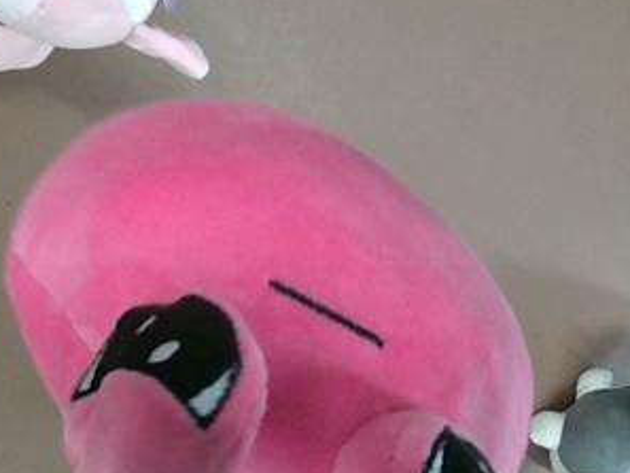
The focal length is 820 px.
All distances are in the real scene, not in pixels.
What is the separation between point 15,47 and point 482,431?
32.5 cm

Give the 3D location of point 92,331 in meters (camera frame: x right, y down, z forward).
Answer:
(-0.068, 0.029, 0.248)

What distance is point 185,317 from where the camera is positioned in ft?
0.71

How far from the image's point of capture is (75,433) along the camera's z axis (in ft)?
0.65

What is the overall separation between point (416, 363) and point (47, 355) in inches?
4.56

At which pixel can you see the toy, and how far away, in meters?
[274, 302], 0.244 meters

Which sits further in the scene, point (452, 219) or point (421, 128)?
point (452, 219)

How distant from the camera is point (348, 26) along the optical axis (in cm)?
60.4

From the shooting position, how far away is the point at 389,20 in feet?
2.03

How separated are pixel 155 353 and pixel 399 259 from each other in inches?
3.27

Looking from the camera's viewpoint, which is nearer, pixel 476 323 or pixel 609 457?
pixel 476 323

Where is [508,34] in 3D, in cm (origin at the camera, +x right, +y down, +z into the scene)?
(15.4, -16.0, 67.4)

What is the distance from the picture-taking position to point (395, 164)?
2.182 ft

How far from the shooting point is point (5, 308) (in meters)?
0.55

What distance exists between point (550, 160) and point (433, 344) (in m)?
0.53

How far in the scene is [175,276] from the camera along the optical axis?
24.5 centimetres

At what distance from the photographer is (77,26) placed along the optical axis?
378 millimetres

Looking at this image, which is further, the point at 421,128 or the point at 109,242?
the point at 421,128
